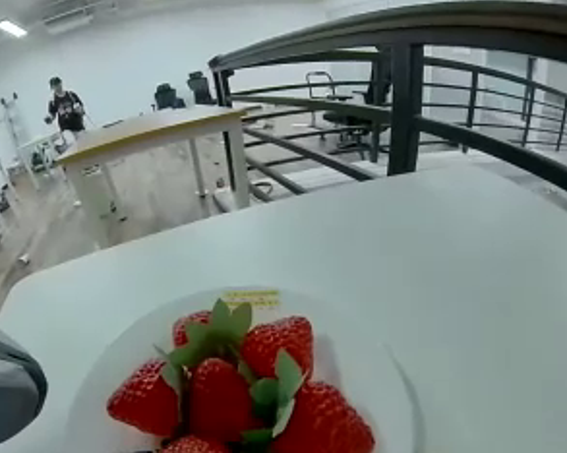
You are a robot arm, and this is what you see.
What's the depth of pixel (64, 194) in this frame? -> It's about 3.28 m away.
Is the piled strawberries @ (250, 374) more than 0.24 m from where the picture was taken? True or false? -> false
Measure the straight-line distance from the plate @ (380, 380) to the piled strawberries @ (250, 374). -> Looks like 0.06 m.
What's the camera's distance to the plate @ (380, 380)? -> About 0.12 m from the camera.
